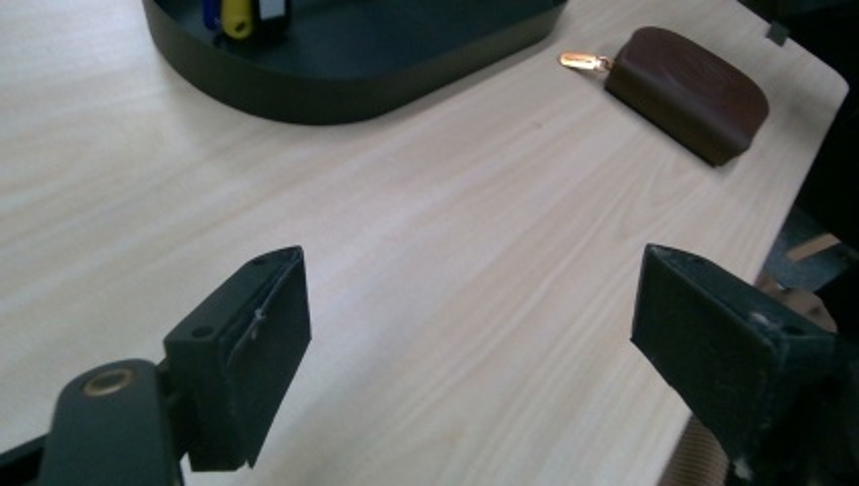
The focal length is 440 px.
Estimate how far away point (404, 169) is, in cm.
21.6
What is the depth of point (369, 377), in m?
0.16
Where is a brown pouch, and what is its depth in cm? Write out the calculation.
Location: (671, 79)
Edges: (625, 46), (752, 137)
Size in pixels = √((752 - 625)² + (137 - 46)²) = 156 px
Physical size ≈ 10.1 cm
Depth = focal length · physical size / size in pixels = 440 · 10.1 / 156 = 28.5 cm
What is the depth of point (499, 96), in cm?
26.8
